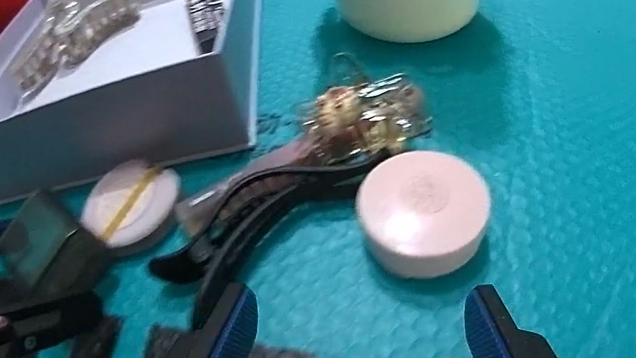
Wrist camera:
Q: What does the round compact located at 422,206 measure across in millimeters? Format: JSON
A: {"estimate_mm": 48}
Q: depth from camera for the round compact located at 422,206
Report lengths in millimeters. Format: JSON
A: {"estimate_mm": 156}
